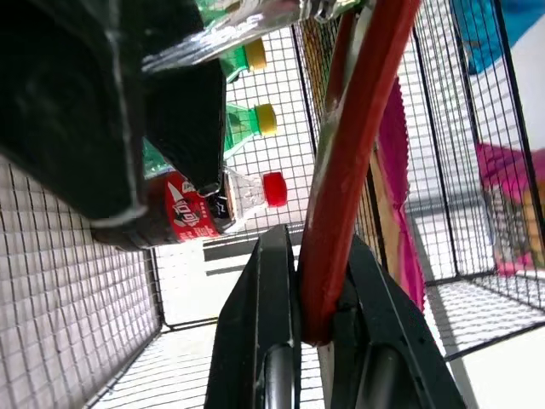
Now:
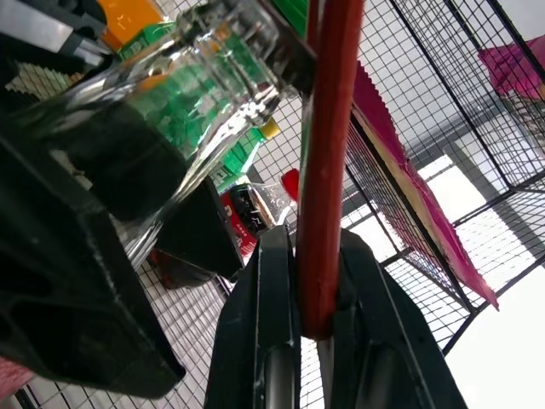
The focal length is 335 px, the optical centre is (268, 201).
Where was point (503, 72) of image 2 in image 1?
[496, 167]
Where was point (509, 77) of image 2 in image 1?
[499, 173]
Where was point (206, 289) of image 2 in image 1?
[135, 258]
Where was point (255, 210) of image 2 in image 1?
[223, 196]
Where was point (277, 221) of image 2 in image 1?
[240, 218]
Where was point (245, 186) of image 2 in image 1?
[222, 168]
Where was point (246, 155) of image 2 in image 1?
[233, 143]
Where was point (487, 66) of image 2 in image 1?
[482, 157]
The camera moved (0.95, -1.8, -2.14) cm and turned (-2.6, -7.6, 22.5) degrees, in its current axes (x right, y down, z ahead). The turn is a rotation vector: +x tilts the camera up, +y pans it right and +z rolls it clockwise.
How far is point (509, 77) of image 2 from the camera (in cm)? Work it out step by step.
In image 1: (499, 173)
Lens distortion: small
Corrected for the turn = (499, 173) rotated by (2.6, 7.6, -22.5) degrees = (537, 48)
Shift in y = 48 - 77 = -29 px
Pixels from centre = 48 - 201 = -153 px
Depth = (focal length · move down - pixels from centre · move ahead) / shift = (335 · (-1.8) - (-153) · (-2.14)) / (-29) = (-603 - 327.42) / (-29) = -930.42 / (-29) = 32.1 cm
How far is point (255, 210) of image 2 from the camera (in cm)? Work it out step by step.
In image 1: (223, 196)
Lens distortion: small
Corrected for the turn = (223, 196) rotated by (2.6, 7.6, -22.5) degrees = (265, 190)
Shift in y = 190 - 210 = -20 px
Pixels from centre = 190 - 201 = -11 px
Depth = (focal length · move down - pixels from centre · move ahead) / shift = (335 · (-1.8) - (-11) · (-2.14)) / (-20) = (-603 - 23.54) / (-20) = -626.54 / (-20) = 31.3 cm
